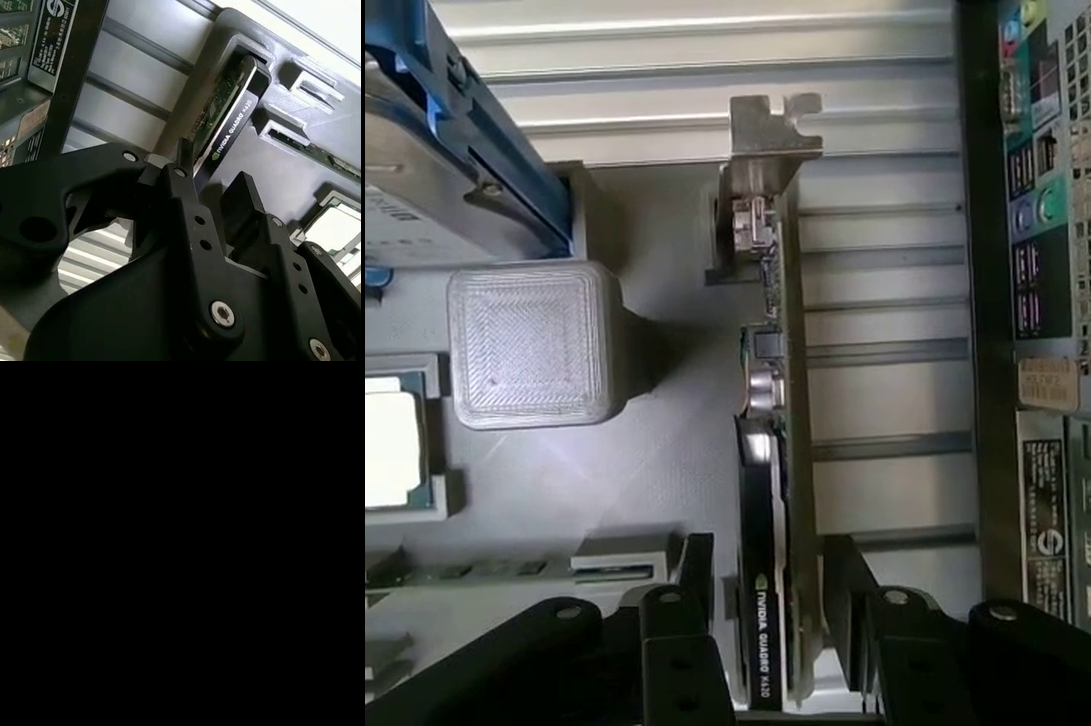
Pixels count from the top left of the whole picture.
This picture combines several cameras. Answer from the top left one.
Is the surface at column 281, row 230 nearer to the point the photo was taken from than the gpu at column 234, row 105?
Yes.
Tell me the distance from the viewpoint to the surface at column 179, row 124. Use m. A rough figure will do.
Approx. 0.23 m.
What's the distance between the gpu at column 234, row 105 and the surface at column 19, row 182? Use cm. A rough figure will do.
Approx. 10 cm.
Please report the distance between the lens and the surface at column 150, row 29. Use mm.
Approx. 201 mm.
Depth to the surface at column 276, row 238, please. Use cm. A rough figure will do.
Approx. 11 cm.
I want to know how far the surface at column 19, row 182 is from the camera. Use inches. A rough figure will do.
Approx. 3 in.
